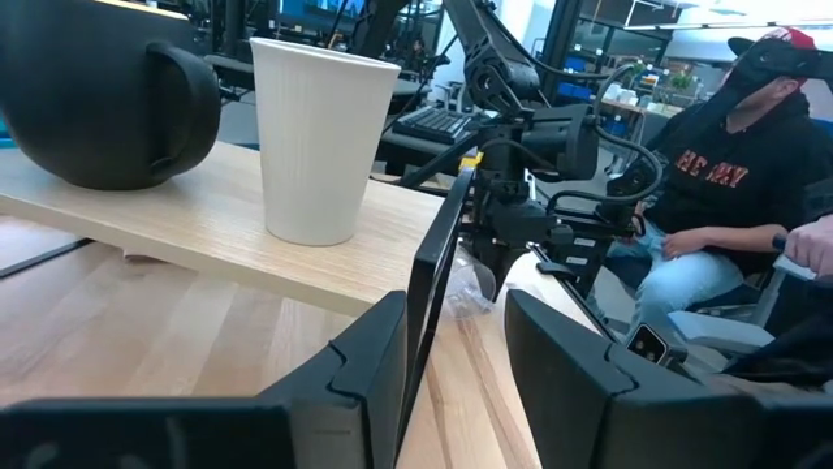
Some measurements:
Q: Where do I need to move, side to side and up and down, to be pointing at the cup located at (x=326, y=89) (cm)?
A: left: 5.6 centimetres; up: 5.4 centimetres
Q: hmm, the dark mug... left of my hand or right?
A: left
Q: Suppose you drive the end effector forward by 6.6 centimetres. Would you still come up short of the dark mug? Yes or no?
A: yes
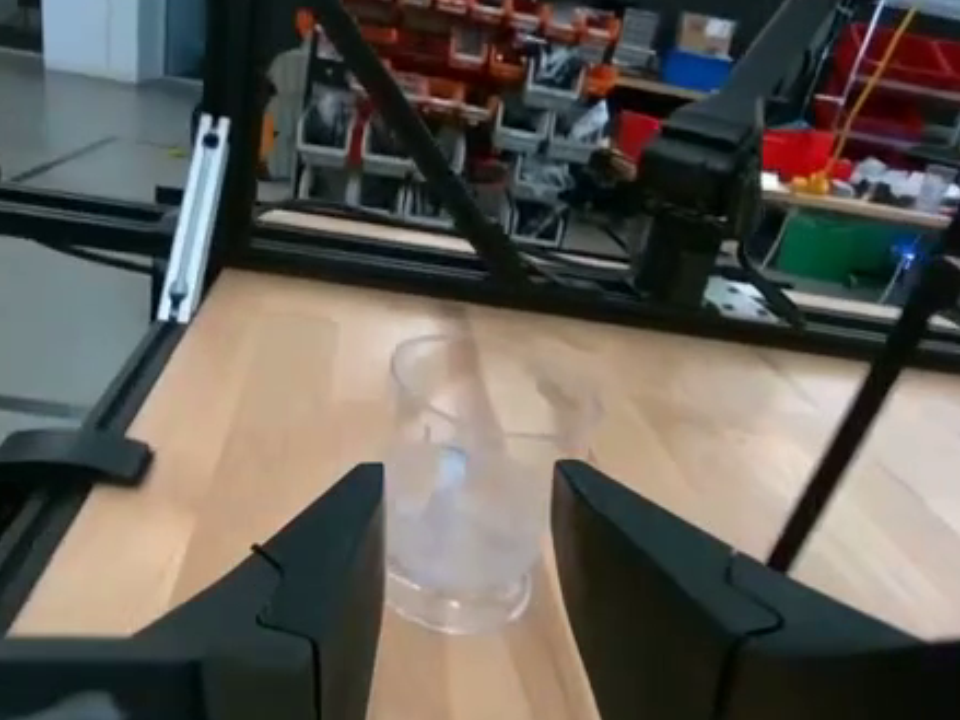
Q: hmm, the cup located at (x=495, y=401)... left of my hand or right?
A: right
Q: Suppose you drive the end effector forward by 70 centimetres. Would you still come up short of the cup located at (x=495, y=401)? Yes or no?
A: no
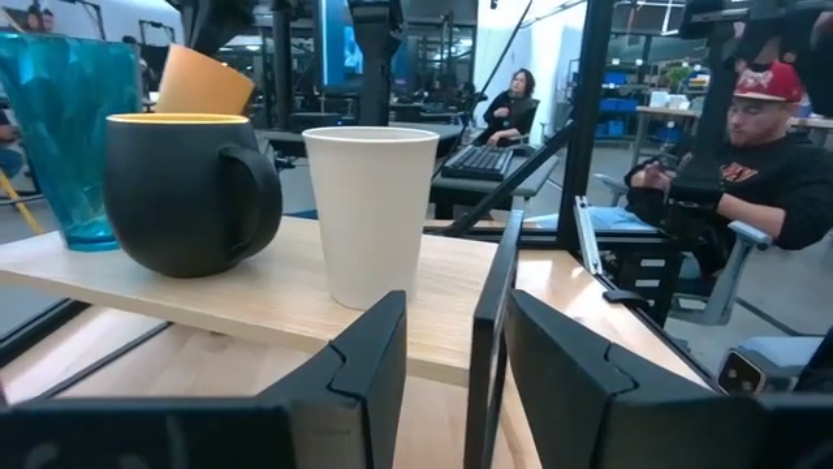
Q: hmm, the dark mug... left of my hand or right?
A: left
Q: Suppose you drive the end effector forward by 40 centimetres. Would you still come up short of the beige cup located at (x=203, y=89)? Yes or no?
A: no
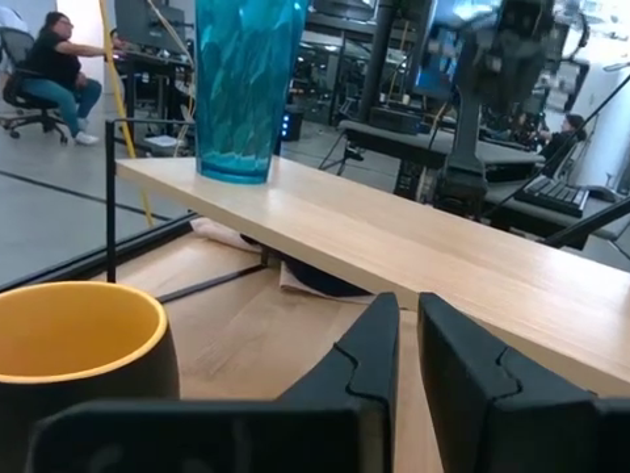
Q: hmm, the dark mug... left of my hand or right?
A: left
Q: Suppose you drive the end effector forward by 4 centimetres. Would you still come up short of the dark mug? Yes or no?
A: yes
